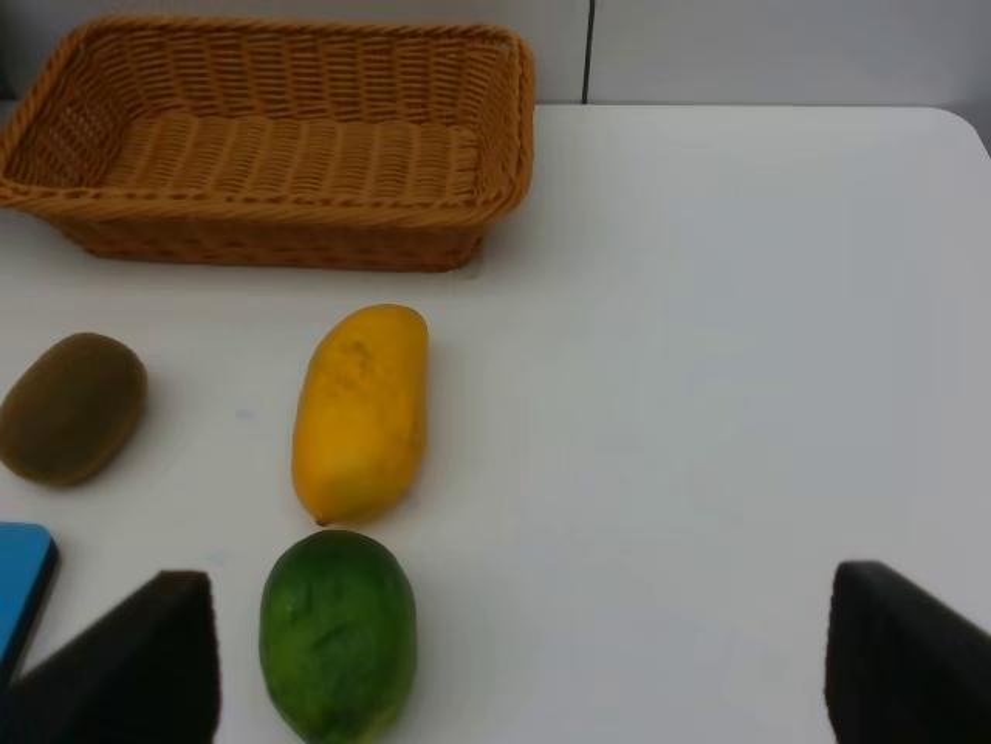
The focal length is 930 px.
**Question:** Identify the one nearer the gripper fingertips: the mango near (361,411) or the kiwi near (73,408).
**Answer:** The mango is nearest.

